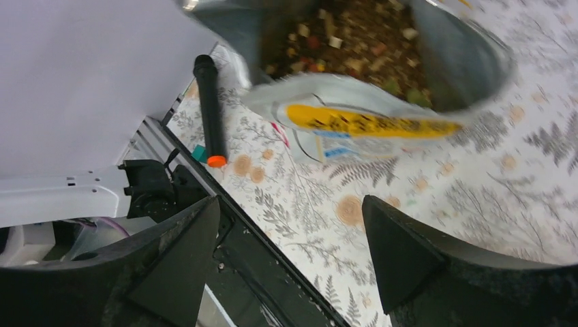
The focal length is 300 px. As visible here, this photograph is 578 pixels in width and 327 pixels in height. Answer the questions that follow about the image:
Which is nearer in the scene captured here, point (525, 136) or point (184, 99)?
point (525, 136)

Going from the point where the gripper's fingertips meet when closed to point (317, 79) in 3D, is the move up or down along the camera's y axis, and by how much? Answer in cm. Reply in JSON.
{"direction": "up", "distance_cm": 7.5}

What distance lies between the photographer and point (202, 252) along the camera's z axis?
0.122m

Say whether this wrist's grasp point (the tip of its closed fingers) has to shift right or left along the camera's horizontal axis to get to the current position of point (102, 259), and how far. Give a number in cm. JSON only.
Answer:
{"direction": "left", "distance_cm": 4.6}

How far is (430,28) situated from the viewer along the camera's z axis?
0.665 feet

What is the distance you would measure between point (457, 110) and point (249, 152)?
0.369 metres

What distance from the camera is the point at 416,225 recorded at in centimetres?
10.2

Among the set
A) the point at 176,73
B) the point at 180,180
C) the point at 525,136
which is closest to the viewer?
the point at 525,136

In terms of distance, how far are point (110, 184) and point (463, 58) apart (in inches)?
17.03

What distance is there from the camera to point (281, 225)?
45.6 cm

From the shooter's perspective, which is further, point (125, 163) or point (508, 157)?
point (125, 163)

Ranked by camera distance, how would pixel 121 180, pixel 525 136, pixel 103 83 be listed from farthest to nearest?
pixel 103 83 → pixel 121 180 → pixel 525 136

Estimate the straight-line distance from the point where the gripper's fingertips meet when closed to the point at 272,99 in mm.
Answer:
86

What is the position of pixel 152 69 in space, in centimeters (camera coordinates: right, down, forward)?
(-32.1, -22.5, 67.5)

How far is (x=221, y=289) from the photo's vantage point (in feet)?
1.562

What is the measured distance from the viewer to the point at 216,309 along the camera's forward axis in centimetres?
47.7

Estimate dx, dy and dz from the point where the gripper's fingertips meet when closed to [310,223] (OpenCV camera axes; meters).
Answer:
(0.028, 0.065, 0.282)

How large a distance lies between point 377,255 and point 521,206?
280 millimetres

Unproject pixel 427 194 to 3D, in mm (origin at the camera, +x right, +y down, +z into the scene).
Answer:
(166, 34, 362)

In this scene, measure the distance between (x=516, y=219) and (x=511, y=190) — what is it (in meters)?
0.031

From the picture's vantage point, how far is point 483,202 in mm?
330

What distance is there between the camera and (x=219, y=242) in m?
0.501

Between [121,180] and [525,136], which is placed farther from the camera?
[121,180]

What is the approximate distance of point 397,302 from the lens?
0.101m

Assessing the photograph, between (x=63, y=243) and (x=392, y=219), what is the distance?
0.874 m

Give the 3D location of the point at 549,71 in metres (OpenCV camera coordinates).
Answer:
(0.291, -0.107, 0.329)

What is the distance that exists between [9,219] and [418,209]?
491mm
